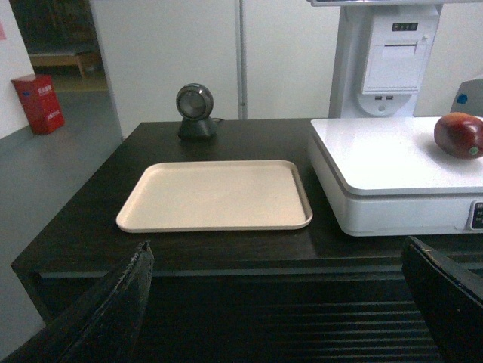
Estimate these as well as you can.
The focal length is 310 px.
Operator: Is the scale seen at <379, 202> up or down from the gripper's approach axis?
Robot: down
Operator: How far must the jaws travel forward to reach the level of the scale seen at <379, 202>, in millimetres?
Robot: 242
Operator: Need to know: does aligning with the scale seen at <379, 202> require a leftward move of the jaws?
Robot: no
